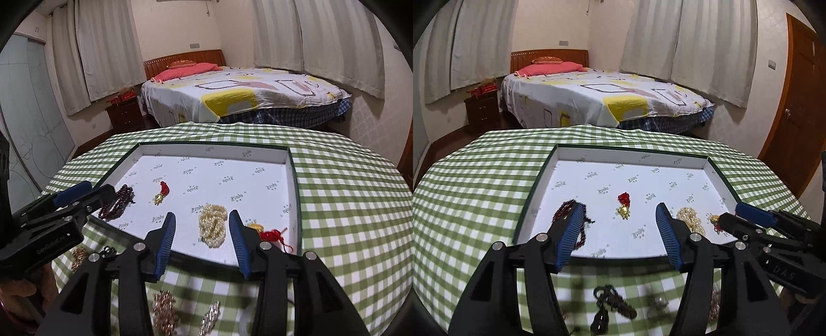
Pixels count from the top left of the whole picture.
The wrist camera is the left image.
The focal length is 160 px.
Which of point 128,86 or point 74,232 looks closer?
point 74,232

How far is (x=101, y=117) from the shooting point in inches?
76.98

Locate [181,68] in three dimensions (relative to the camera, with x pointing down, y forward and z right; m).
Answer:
(-1.440, 1.726, -0.265)

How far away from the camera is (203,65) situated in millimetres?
1772

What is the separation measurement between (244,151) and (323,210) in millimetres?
170

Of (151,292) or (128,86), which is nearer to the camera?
(151,292)

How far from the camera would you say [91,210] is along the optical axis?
4.35 inches

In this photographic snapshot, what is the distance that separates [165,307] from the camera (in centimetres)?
11.3

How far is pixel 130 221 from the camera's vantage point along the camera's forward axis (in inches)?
8.59

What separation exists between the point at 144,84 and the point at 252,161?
2192 millimetres

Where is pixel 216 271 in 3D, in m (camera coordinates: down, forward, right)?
(0.102, 0.148, 0.017)

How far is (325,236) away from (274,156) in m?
0.163

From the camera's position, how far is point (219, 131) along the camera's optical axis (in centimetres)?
43.6

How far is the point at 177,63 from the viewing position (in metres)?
1.729

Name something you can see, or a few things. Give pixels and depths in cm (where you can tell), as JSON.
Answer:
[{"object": "sparkly strip", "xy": [211, 318]}, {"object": "pearl strand", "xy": [213, 224]}, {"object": "white-lined tray", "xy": [213, 149], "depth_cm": 29.6}, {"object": "red-and-gold charm", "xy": [162, 193], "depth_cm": 24.5}, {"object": "dark red bead bracelet", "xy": [118, 204]}]

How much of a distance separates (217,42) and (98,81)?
2.058 meters

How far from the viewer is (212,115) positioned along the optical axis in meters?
0.486
